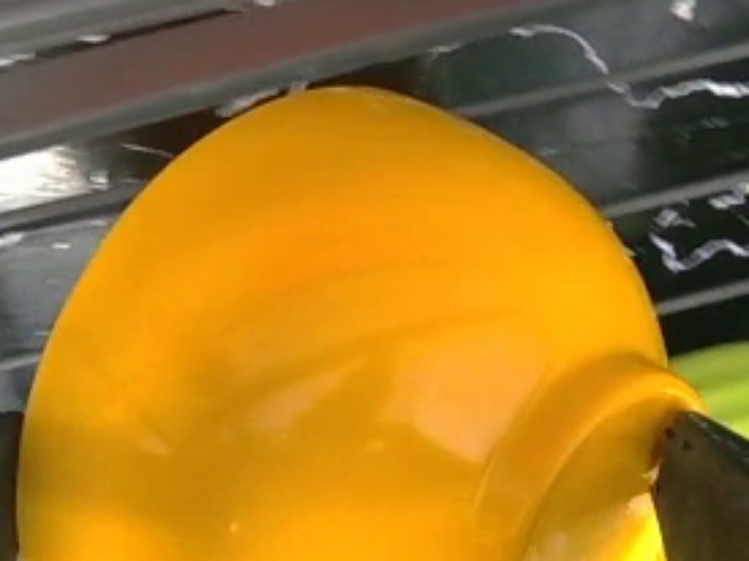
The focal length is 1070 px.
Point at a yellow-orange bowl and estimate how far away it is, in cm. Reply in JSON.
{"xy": [317, 447], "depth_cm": 11.9}
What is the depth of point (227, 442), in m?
0.120
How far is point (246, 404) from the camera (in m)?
0.120
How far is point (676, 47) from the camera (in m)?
0.218
